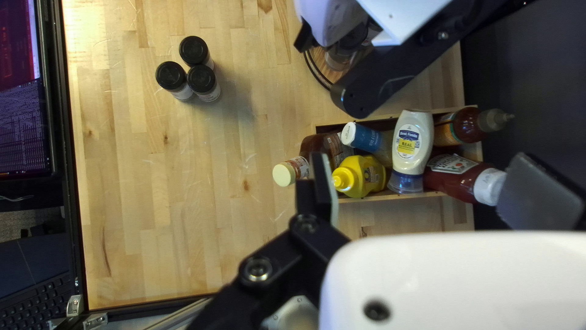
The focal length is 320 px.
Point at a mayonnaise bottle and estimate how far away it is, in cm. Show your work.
Position in the image: (414, 128)
Edges: (405, 193), (417, 110)
Apparent size = √((417 − 405)² + (193 − 110)²) = 84 px
Physical size ≈ 13.8 cm
Depth = focal length × physical size ÷ apparent size = 320 × 13.8 ÷ 84 = 52.6 cm
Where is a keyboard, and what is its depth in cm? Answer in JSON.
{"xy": [37, 305], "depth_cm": 74.7}
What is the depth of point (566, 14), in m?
0.620
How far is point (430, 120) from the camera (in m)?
0.506
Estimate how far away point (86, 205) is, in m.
0.588
